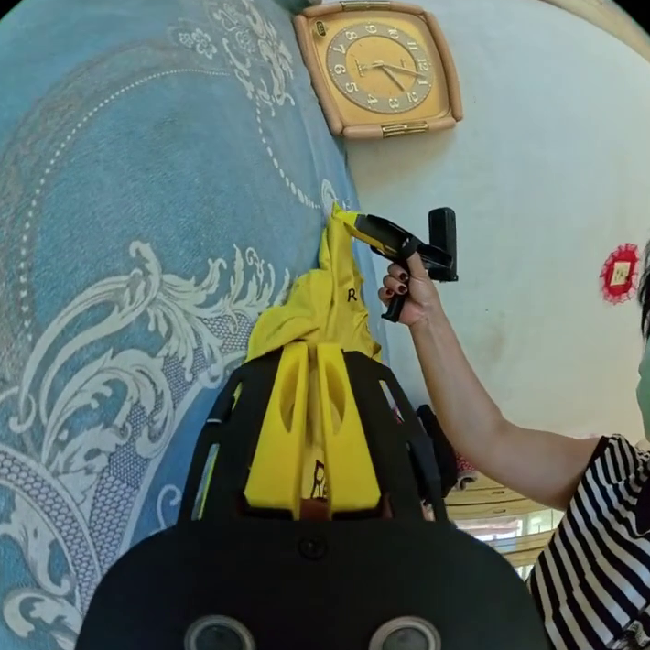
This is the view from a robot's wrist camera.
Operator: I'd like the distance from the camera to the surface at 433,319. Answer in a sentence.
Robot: From where the picture was taken, the surface at 433,319 is about 34.7 cm away.
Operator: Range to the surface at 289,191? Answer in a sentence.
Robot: In camera coordinates, the surface at 289,191 has a depth of 27.6 cm.
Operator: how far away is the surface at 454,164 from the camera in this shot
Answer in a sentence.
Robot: In this image, the depth of the surface at 454,164 is roughly 61.0 cm.
